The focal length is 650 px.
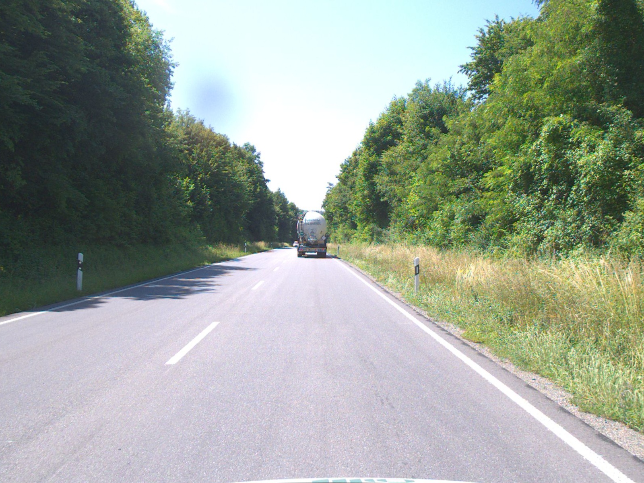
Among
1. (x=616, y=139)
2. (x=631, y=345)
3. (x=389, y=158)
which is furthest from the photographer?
(x=389, y=158)

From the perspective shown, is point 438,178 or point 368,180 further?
point 368,180

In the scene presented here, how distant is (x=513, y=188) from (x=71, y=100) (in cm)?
1893

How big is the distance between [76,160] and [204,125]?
46057 millimetres

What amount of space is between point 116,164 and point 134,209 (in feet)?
10.9

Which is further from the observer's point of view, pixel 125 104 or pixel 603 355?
pixel 125 104

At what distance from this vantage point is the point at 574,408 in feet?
20.0

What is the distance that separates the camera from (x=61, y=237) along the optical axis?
2868 cm

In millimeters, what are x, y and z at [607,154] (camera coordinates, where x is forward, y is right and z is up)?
(17136, 7559, 2195)

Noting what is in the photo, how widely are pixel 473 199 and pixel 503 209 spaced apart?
14.2 ft

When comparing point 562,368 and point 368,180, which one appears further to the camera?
point 368,180

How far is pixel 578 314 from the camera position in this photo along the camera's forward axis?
9.11 meters

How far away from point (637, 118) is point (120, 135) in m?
23.6

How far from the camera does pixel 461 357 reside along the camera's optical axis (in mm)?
8526

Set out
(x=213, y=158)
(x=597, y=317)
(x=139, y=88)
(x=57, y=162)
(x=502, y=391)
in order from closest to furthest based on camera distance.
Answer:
(x=502, y=391), (x=597, y=317), (x=57, y=162), (x=139, y=88), (x=213, y=158)

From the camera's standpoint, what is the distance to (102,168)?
33.4 m

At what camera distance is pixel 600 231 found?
17.9 metres

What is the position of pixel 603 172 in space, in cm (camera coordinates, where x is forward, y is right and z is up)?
(1704, 741, 175)

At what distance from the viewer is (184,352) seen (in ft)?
28.9

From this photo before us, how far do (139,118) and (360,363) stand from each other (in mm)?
30303

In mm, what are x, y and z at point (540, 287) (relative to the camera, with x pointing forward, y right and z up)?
(12007, 4055, -812)

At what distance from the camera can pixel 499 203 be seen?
23980mm

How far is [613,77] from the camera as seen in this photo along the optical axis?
1843 cm
